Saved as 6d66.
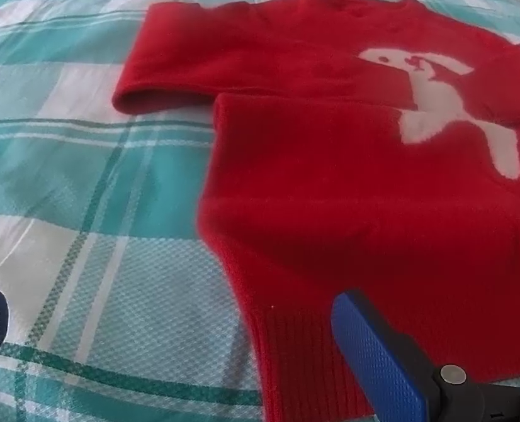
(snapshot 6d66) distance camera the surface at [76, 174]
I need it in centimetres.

21.3 centimetres.

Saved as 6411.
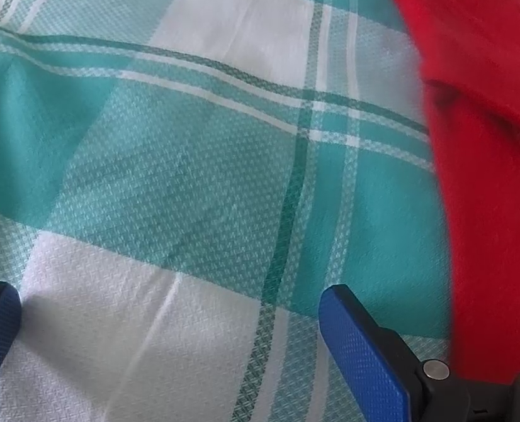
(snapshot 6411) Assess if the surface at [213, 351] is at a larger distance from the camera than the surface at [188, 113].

Nope.

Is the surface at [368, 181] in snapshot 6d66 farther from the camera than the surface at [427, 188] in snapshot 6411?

Yep.

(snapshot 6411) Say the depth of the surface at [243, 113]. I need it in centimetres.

15.0 centimetres.

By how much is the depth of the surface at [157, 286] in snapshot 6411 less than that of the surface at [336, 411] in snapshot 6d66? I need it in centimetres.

2.5 centimetres.

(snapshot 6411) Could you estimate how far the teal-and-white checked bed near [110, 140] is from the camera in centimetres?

12.7 centimetres.

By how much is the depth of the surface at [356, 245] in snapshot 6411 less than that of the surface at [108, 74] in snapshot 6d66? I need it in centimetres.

15.4 centimetres.

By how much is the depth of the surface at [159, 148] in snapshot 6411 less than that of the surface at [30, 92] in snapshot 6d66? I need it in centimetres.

13.3 centimetres.

